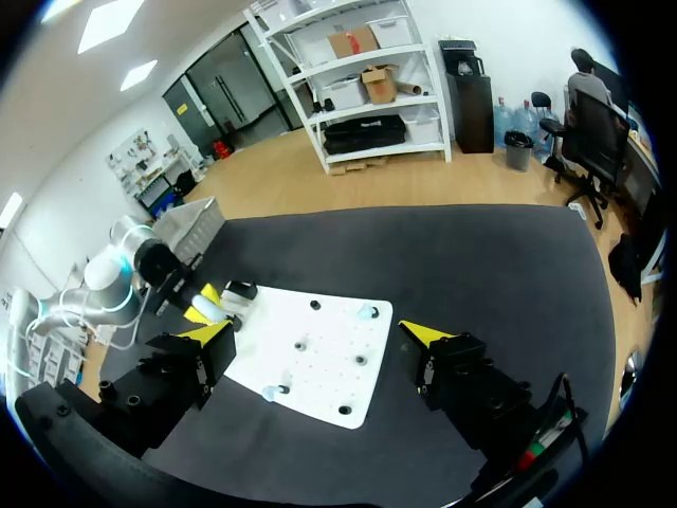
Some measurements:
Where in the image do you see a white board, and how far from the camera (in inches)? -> (317,370), 9.4 inches
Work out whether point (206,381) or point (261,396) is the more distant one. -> Point (261,396)
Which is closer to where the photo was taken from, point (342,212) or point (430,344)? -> Point (430,344)
